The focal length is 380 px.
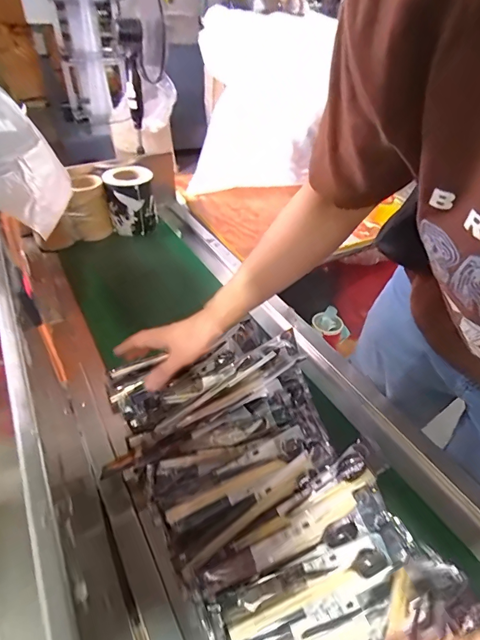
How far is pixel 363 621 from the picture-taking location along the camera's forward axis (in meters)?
0.405

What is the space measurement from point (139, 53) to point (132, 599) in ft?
7.329

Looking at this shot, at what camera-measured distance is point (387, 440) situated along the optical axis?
67.5 centimetres

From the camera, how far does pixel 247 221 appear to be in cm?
106.9

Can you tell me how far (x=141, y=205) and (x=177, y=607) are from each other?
0.826 meters

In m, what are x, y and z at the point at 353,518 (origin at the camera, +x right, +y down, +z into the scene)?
(0.137, 0.239, 0.460)

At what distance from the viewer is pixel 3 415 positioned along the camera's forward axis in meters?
0.497

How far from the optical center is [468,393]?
1.708 ft

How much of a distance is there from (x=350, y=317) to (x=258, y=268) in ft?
3.195

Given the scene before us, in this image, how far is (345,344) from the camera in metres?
1.361

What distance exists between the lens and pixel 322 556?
438mm

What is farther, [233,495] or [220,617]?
[233,495]

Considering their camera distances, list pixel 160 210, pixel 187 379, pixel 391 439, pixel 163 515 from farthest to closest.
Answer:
pixel 160 210
pixel 391 439
pixel 187 379
pixel 163 515

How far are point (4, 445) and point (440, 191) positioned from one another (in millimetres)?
576

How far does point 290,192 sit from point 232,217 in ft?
0.818

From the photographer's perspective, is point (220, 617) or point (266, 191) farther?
point (266, 191)

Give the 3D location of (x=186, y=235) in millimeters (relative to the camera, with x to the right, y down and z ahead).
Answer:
(-147, -235, 1040)

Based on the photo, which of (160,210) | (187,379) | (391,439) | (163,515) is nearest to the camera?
(163,515)

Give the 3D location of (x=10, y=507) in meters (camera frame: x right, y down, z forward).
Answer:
(-0.290, 0.237, 0.482)

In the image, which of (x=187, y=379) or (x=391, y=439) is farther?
(x=391, y=439)

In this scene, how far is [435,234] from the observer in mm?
280

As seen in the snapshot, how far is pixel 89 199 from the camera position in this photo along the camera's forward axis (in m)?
0.909

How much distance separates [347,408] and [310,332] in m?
0.641
